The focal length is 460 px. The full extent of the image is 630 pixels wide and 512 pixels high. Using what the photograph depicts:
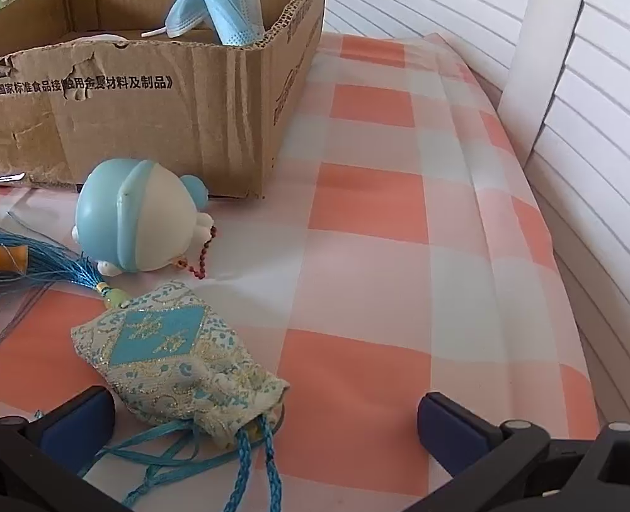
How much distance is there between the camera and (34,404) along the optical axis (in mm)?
138

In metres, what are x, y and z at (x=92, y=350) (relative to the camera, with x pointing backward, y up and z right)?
(-0.142, -0.031, -0.074)

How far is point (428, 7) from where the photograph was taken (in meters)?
0.486

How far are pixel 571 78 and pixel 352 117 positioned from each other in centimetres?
16.4

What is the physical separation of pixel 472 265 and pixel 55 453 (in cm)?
18.0

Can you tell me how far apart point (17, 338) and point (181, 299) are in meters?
0.072

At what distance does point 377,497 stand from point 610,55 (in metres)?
0.292

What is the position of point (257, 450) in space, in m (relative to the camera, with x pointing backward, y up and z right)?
(-0.135, -0.060, -0.017)

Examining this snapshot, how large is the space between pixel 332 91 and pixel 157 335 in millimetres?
238

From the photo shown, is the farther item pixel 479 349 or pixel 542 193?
pixel 542 193

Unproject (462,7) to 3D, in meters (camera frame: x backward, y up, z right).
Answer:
(-0.430, 0.262, 0.160)

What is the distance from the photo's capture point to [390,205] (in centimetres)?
23.2

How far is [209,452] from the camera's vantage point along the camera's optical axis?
0.133 meters

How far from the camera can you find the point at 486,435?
94 millimetres

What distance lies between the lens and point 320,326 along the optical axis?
0.174m

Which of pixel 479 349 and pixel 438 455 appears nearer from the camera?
pixel 438 455

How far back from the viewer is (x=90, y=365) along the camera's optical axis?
0.502 feet

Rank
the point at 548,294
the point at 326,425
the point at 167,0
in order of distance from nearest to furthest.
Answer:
the point at 326,425 < the point at 548,294 < the point at 167,0

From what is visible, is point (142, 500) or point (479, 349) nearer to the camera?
point (142, 500)

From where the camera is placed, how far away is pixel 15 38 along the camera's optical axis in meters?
0.311

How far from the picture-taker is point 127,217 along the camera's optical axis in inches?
6.36

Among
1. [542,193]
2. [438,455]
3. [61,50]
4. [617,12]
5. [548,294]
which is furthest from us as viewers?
[542,193]

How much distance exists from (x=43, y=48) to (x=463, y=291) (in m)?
0.210
